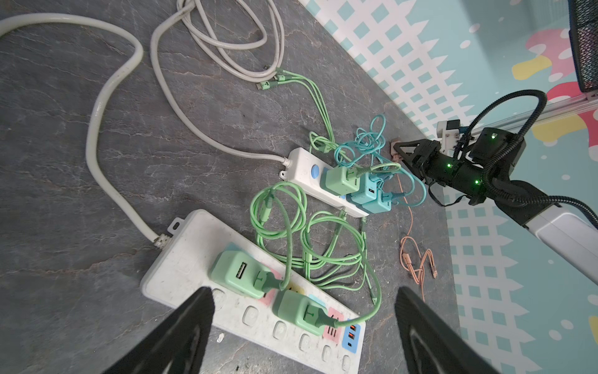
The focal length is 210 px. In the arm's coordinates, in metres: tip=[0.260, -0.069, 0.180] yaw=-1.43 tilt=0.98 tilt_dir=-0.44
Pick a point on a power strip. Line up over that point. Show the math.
Power strip: pixel (202, 235)
Going straight down, the gripper lands at: (219, 279)
Error right in the image ≈ -0.007 m
Error up in the image ≈ 0.033 m
Image right, in the arm's axes = (cos(yaw), sin(yaw)) = (cos(-1.43), sin(-1.43)) = (0.140, -0.990)
Image up, in the arm's axes = (-sin(yaw), cos(yaw)) = (0.990, 0.140)
Move = error right × image right + error up × image up = -0.007 × (0.140, -0.990) + 0.033 × (0.990, 0.140) = (0.032, 0.012) m
Goal = tip + move = (0.260, -0.069) + (0.032, 0.012) = (0.292, -0.057) m
Length of the move = √(0.032² + 0.012²) = 0.034 m
Already lined up (within 0.02 m)? 0.034 ≥ 0.02, so no
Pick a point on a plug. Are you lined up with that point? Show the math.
Plug: pixel (235, 271)
Going straight down, the gripper lands at: (219, 279)
Error right in the image ≈ 0.010 m
Error up in the image ≈ 0.005 m
Image right, in the arm's axes = (cos(yaw), sin(yaw)) = (cos(-1.43), sin(-1.43)) = (0.140, -0.990)
Image up, in the arm's axes = (-sin(yaw), cos(yaw)) = (0.990, 0.140)
Move = error right × image right + error up × image up = 0.010 × (0.140, -0.990) + 0.005 × (0.990, 0.140) = (0.006, -0.009) m
Goal = tip + move = (0.260, -0.069) + (0.006, -0.009) = (0.266, -0.078) m
Length of the move = √(0.006² + (-0.009)²) = 0.011 m
Lined up (within 0.02 m)? 0.011 < 0.02, so yes
